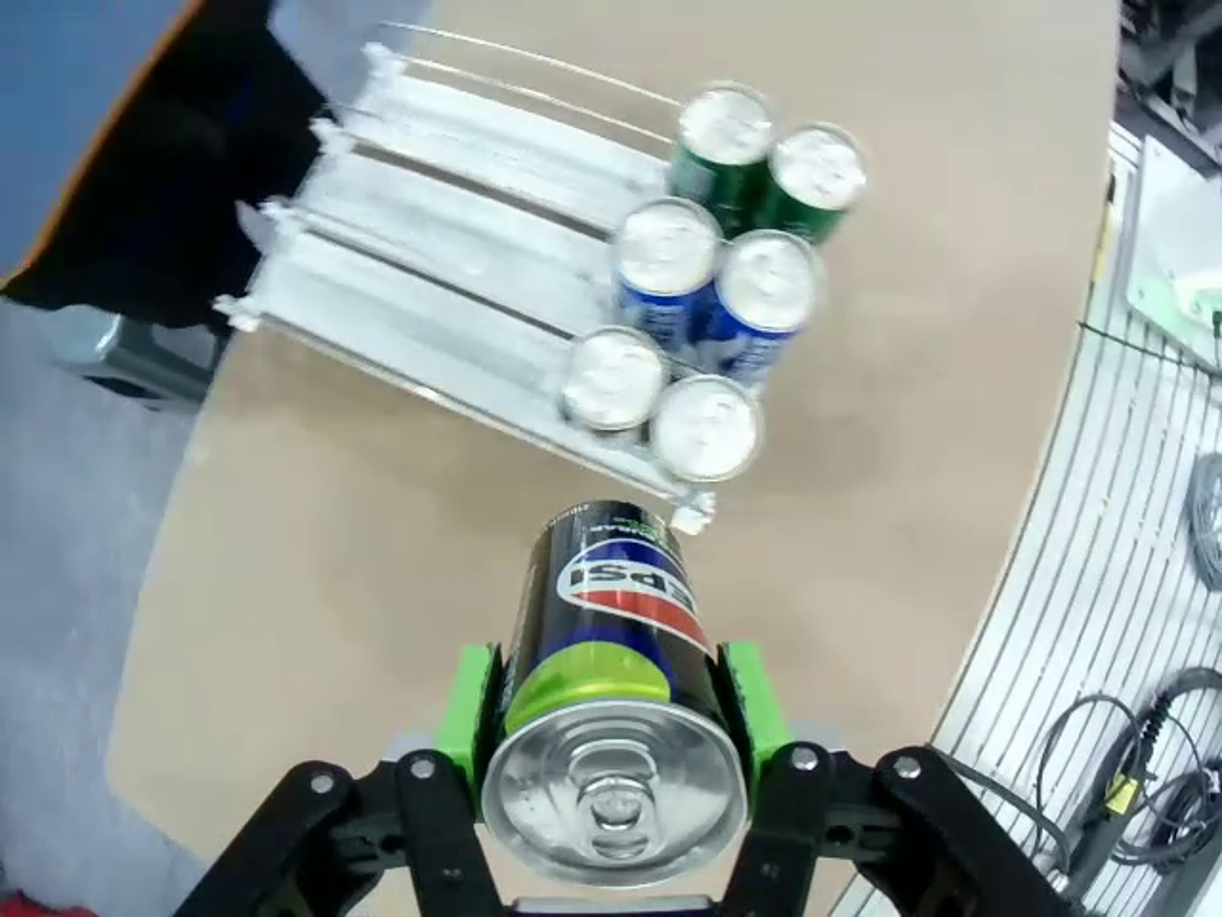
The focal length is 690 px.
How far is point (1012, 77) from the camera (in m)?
0.461
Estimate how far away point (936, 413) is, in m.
0.448
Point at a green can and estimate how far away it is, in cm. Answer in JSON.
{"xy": [728, 125], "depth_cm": 32.0}
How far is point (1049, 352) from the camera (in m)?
0.447
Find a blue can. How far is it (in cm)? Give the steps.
Pixel: (669, 243)
Edge pixels: (613, 258), (710, 287)
Size in pixels = √((710 - 613)² + (287 - 258)²) = 101 px
Actual size ≈ 4.8 cm
Depth = focal length · actual size / size in pixels = 690 · 4.8 / 101 = 32.8 cm
